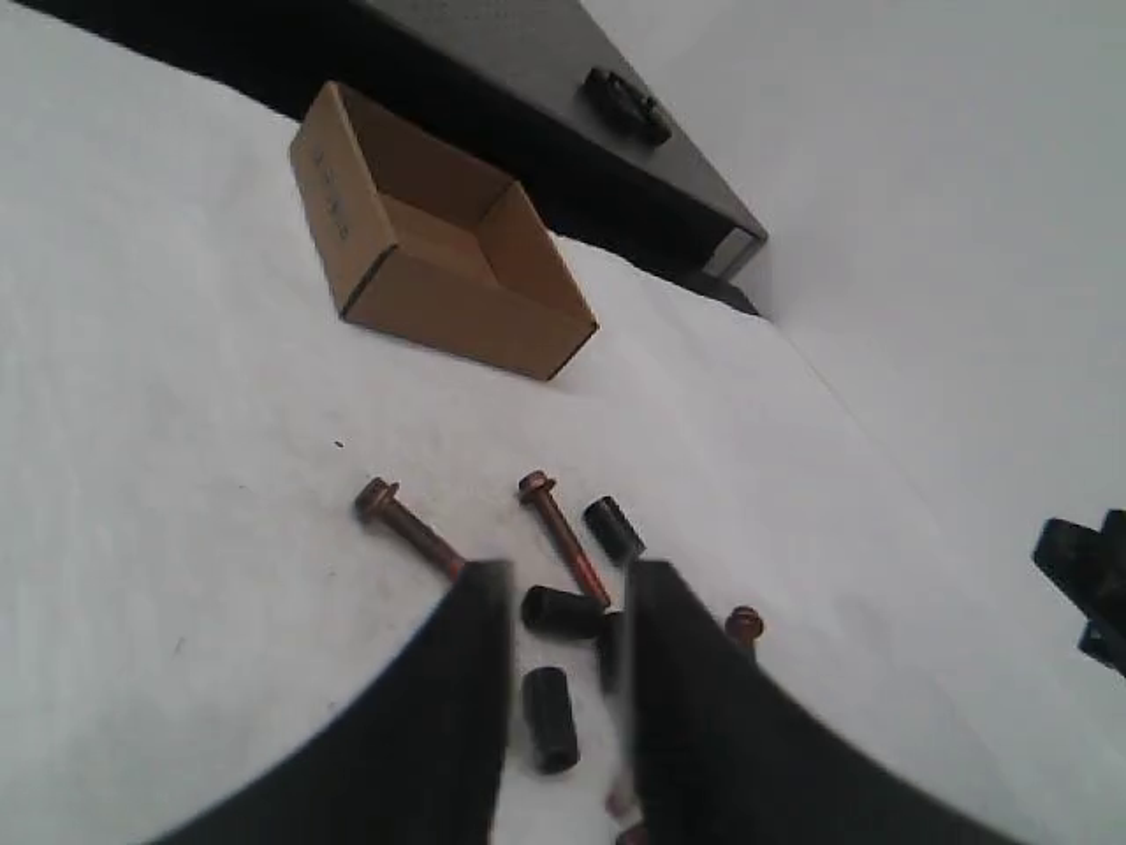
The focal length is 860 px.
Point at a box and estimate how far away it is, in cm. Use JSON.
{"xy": [354, 210], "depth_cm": 46.3}
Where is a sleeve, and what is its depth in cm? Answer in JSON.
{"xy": [563, 613], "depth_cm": 38.1}
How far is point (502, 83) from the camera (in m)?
0.745
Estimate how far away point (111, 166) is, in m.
0.425
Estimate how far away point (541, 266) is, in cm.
58.0
